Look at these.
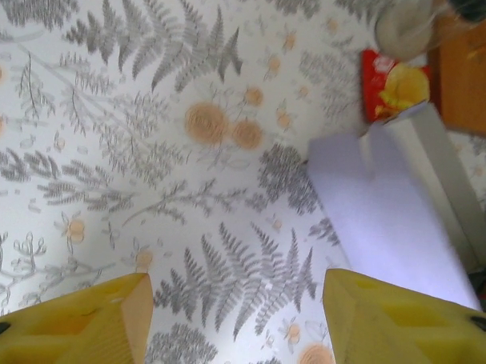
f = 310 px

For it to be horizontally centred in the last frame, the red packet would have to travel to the left.
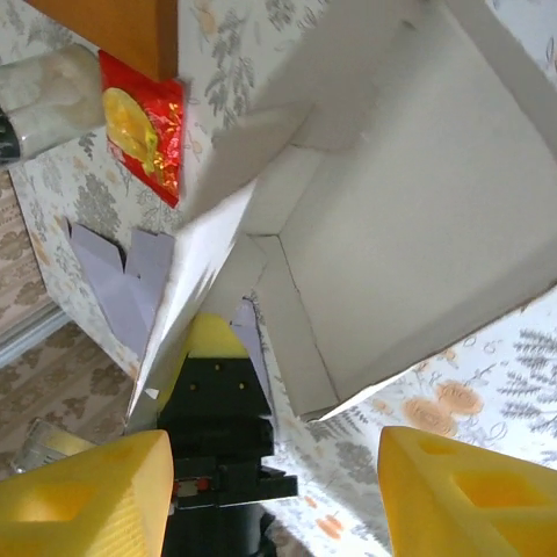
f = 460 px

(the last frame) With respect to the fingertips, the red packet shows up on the left side of the frame.
